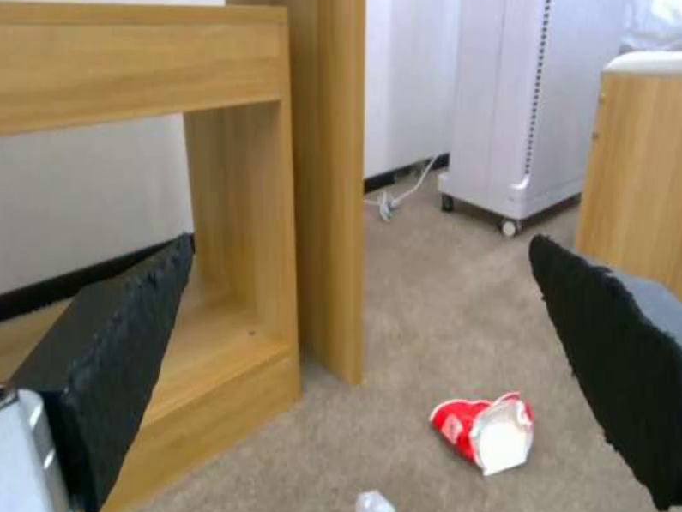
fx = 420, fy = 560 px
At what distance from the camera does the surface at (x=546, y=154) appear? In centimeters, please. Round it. Somewhere near 125 cm.
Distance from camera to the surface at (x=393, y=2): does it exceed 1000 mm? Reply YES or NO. YES.
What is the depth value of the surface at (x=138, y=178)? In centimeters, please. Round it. Estimated at 104 cm.
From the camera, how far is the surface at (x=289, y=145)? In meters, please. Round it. About 0.58 m.
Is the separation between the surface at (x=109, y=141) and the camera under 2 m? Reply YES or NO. YES.
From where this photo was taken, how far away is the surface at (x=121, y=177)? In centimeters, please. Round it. Estimated at 101 cm.
